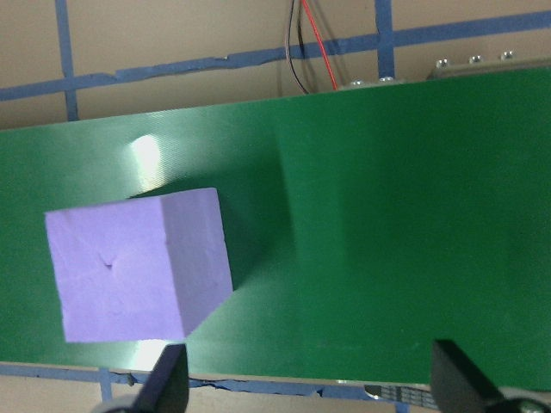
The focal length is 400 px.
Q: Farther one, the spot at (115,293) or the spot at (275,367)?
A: spot at (275,367)
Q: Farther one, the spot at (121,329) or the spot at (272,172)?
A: spot at (272,172)
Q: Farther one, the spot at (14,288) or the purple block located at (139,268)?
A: spot at (14,288)
